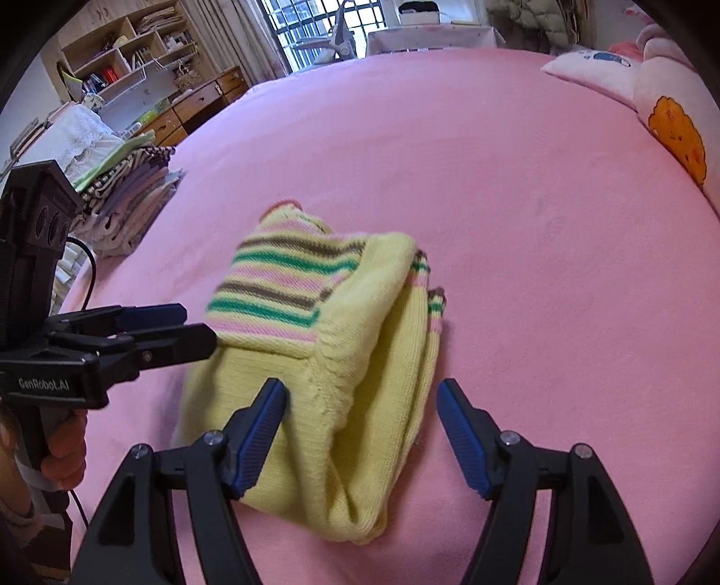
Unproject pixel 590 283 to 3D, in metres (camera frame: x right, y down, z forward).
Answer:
(0.197, -0.023, 0.177)

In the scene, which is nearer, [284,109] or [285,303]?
[285,303]

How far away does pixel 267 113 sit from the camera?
0.577 meters

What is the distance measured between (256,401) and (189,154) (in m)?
0.855

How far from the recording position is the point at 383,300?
0.475ft

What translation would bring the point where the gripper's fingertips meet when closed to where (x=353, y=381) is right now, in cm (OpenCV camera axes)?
(-0.5, -0.4, -0.4)

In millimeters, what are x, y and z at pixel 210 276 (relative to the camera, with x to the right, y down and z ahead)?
(-173, -40, 284)

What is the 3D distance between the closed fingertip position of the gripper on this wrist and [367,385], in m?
0.016

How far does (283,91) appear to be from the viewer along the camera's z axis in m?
0.709

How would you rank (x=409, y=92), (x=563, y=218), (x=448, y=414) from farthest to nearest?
(x=409, y=92), (x=563, y=218), (x=448, y=414)

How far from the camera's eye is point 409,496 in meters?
0.140

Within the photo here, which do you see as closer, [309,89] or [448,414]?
[448,414]

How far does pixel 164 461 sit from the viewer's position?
6.2cm

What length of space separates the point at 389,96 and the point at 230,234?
1.432 ft

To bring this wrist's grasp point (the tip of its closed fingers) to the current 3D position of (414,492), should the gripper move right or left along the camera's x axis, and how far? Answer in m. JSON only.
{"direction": "right", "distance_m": 0.031}

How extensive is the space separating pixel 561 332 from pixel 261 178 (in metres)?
0.422

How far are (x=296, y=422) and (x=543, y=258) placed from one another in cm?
22.7

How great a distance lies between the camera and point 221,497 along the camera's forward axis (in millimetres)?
51

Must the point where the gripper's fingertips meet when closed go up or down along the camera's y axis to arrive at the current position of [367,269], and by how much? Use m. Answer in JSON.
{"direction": "up", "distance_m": 0.061}

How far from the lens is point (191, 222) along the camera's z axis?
1.209 feet

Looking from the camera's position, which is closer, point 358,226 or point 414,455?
point 414,455

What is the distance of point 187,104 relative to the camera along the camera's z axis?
114.4cm

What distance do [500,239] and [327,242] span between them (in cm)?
15.4

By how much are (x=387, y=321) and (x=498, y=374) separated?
87mm

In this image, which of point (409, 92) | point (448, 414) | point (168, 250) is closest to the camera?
point (448, 414)

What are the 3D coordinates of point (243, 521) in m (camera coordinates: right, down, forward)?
(-0.089, 0.159, 0.150)

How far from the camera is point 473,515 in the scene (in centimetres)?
12.4
